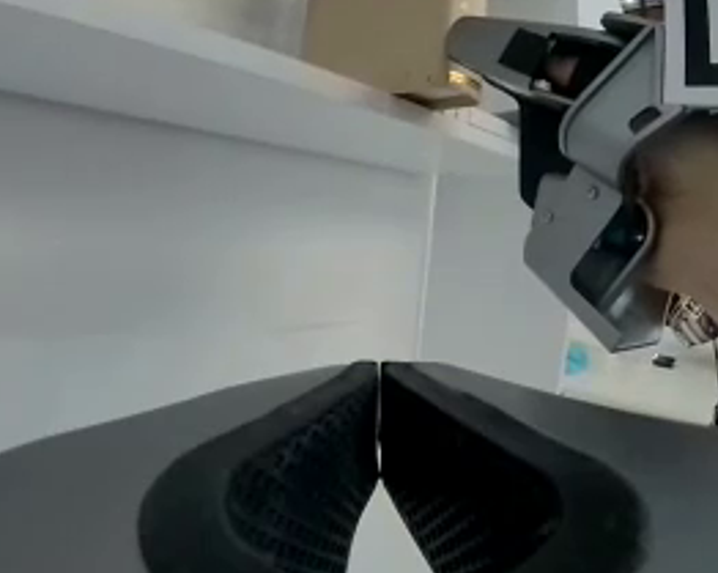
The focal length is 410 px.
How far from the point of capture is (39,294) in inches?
13.18

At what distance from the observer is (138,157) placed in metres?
0.36

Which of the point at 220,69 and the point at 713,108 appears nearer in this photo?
the point at 713,108

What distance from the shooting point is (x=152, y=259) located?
39.7 centimetres

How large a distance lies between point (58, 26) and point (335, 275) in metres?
0.46

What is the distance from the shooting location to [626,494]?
0.195ft

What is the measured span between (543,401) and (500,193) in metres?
0.54

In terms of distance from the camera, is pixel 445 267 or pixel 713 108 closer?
pixel 713 108

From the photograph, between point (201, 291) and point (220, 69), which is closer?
point (220, 69)

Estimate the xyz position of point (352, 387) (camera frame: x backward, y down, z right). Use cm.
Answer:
(-10.6, 2.5, -0.2)

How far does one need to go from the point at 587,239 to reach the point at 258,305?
0.40 m

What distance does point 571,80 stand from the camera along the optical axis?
14.7 cm

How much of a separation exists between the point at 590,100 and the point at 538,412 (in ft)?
0.36

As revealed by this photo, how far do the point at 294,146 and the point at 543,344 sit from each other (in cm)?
42.3

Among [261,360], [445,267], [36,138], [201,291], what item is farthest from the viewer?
[445,267]

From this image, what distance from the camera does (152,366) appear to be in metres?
0.42

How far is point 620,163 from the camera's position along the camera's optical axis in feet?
0.41

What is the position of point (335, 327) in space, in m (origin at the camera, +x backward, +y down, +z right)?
(-0.585, 0.057, -0.032)

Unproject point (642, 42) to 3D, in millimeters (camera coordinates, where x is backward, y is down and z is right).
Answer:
(-111, -81, 103)

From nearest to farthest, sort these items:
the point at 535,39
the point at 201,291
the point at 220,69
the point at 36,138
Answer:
the point at 535,39, the point at 220,69, the point at 36,138, the point at 201,291

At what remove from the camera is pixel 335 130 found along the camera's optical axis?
0.32 meters

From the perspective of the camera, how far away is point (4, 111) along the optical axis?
0.27 meters

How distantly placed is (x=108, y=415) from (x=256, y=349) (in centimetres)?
17.8
